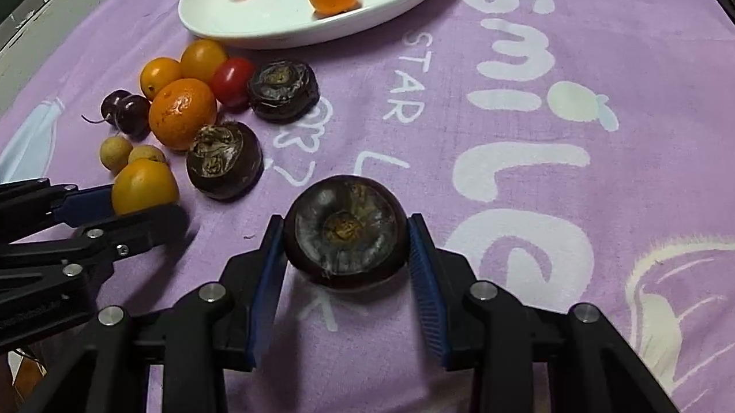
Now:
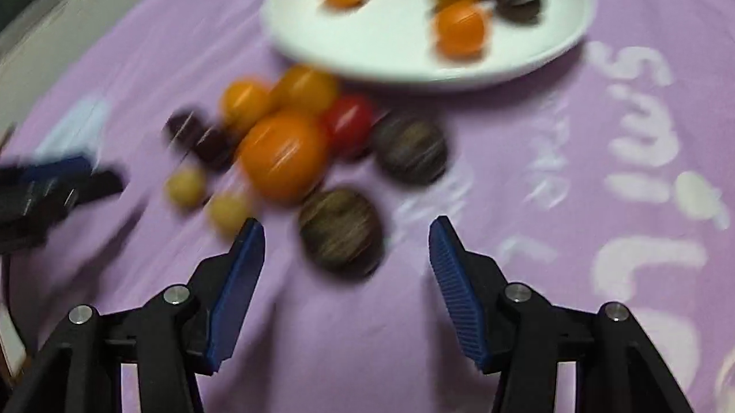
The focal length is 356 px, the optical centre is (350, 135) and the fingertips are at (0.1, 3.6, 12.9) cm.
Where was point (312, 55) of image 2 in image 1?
[208, 29]
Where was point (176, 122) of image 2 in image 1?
[107, 102]
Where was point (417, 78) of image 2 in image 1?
[289, 33]
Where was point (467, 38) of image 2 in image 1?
out of view
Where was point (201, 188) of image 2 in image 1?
[126, 151]
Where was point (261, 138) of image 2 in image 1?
[162, 97]
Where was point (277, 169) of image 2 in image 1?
[171, 118]
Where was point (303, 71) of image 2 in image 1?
[201, 45]
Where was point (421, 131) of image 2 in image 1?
[285, 74]
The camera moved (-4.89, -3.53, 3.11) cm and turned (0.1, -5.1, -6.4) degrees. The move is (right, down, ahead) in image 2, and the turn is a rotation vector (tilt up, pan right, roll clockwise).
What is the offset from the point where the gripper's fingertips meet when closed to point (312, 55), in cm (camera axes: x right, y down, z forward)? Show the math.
In image 1: (208, 29)
Lens distortion: too large to triangulate
Estimated depth ≈ 20.0 cm
Right of the camera = (x - centre x) · depth / focal length = (312 - 350) · 20.0 / 356 = -2.1 cm
Down from the camera = (y - centre y) · depth / focal length = (55 - 135) · 20.0 / 356 = -4.5 cm
Offset = (right, down, depth) - fingertips = (-2.1, -4.5, 20.0) - (0.1, 3.6, 12.9) = (-2.2, -8.1, 7.1) cm
Between the fingers? no
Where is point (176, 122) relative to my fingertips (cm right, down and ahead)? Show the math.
In image 1: (107, 102)
Lens distortion: too large to triangulate
Estimated depth ≈ 20.4 cm
Right of the camera ≈ -10.9 cm
Down from the camera ≈ -0.8 cm
Offset = (right, down, depth) - fingertips = (-10.9, -0.8, 20.4) - (0.1, 3.6, 12.9) = (-11.0, -4.4, 7.5) cm
Between the fingers? no
